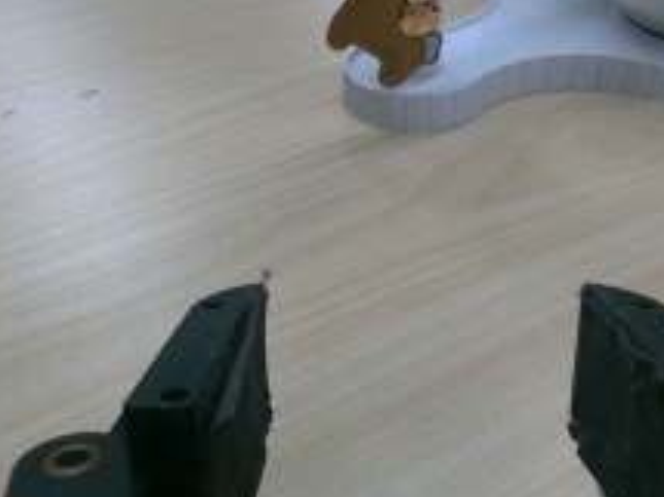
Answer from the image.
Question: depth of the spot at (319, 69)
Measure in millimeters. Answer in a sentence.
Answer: The range from the camera to the spot at (319, 69) is 313 mm.

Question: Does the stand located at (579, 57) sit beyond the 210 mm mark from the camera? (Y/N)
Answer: Y

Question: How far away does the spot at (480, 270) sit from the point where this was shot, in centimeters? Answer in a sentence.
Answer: The camera sees the spot at (480, 270) at a depth of 21 cm.

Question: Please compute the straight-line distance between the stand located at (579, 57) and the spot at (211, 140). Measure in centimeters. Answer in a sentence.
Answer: From the stand located at (579, 57) to the spot at (211, 140) it is 15 cm.

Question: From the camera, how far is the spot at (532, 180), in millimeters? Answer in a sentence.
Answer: Relative to the camera, the spot at (532, 180) sits at a depth of 240 mm.

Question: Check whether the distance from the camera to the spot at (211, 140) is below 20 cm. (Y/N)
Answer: N

